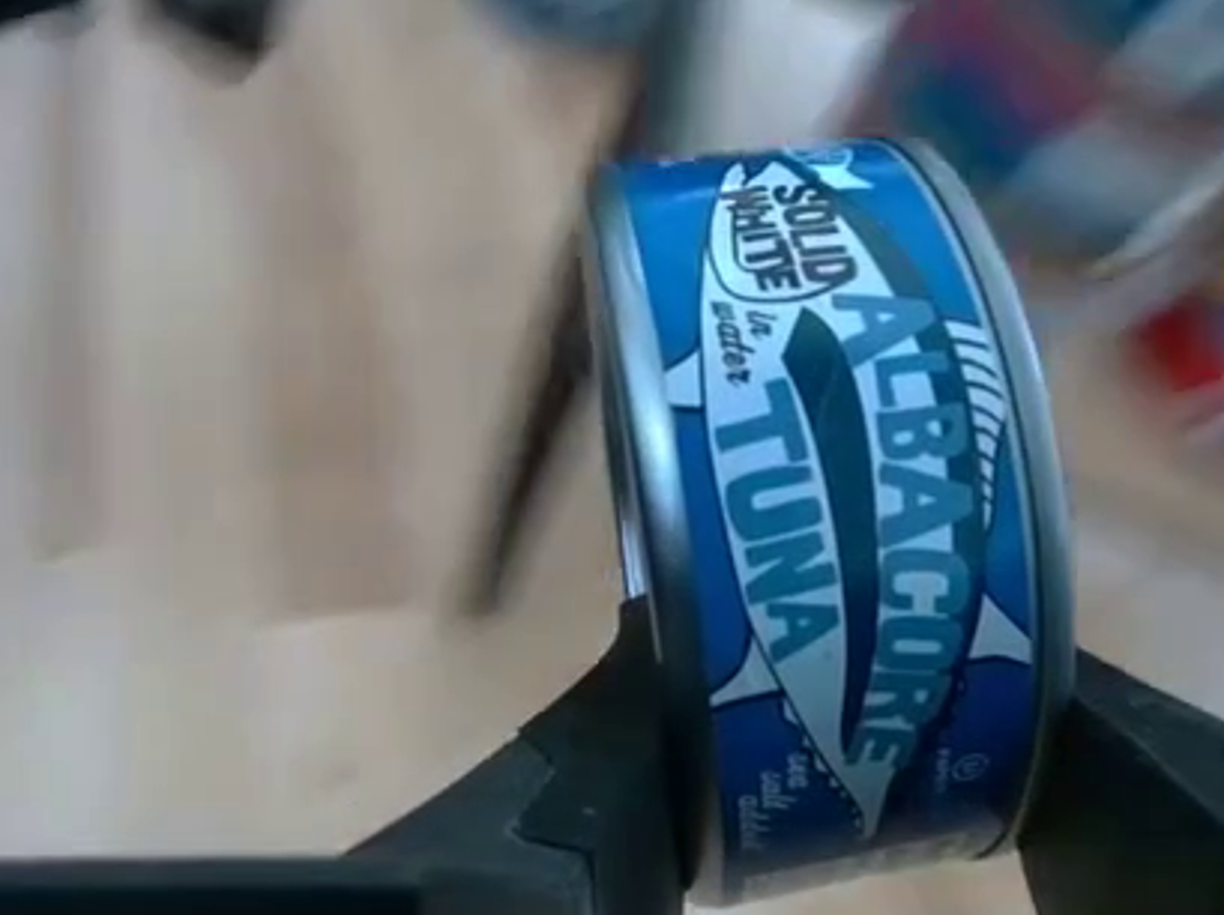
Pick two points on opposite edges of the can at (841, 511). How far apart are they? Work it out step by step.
Actual size: about 6.6 cm
Edge pixels: (794, 151), (888, 865)
Size in pixels = sqrt((888 - 794)^2 + (865 - 151)^2) = 720 px
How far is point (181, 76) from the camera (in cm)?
39.2
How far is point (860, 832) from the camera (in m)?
0.084
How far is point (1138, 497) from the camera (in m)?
0.266
